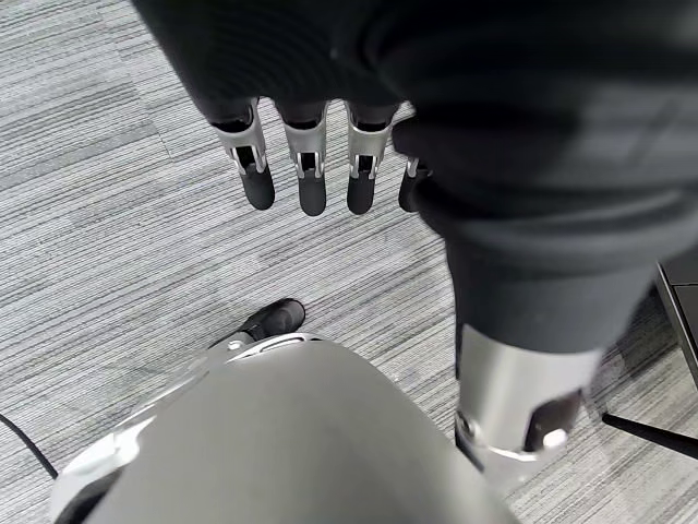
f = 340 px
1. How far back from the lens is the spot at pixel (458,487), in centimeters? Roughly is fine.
It's roughly 8 cm from the lens.
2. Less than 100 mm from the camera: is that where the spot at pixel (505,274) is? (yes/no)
yes
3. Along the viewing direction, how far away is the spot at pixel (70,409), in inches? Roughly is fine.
I'd estimate 22 in.
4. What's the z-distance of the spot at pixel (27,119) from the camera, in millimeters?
Estimated at 550 mm.
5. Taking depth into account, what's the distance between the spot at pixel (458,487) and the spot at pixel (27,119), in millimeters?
About 814 mm, straight-line.
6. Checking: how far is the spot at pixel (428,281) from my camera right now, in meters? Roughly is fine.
The spot at pixel (428,281) sits about 0.66 m away.
